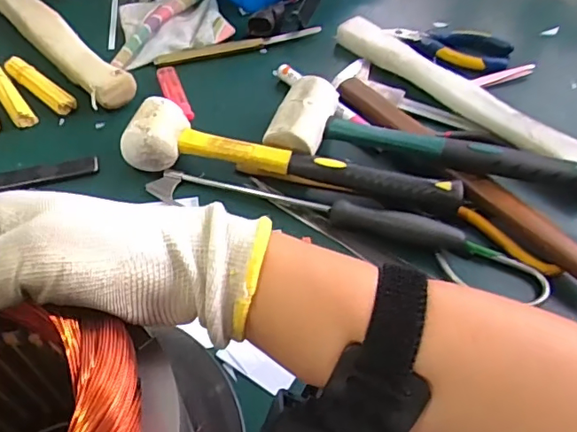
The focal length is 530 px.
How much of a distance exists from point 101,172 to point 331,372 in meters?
0.336

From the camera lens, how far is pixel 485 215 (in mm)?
443

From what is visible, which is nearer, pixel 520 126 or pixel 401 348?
pixel 401 348

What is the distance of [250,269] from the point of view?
0.690 feet

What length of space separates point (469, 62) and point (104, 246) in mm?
472

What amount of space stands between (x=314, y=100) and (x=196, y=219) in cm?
27.9

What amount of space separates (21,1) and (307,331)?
57.0cm

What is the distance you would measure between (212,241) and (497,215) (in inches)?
11.77

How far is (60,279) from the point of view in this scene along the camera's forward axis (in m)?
0.185

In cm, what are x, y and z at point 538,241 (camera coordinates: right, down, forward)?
(18.9, 1.9, 41.7)

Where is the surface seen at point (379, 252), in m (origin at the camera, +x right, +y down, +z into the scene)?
(0.072, 0.029, 0.429)

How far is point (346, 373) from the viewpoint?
20.7 cm

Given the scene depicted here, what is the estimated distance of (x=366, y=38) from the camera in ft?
1.847

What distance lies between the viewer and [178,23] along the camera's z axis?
0.592m

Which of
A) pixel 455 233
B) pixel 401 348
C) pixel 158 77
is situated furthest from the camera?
pixel 158 77

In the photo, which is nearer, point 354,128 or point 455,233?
point 455,233

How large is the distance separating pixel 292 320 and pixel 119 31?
500 millimetres

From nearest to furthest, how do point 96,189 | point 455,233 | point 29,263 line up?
point 29,263, point 455,233, point 96,189

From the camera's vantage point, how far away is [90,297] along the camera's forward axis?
19.0 cm

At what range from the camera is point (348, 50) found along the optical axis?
0.583m

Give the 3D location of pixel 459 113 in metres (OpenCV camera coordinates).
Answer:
(0.160, -0.096, 0.512)

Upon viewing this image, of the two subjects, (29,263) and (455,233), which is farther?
(455,233)

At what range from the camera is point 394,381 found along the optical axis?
202 mm
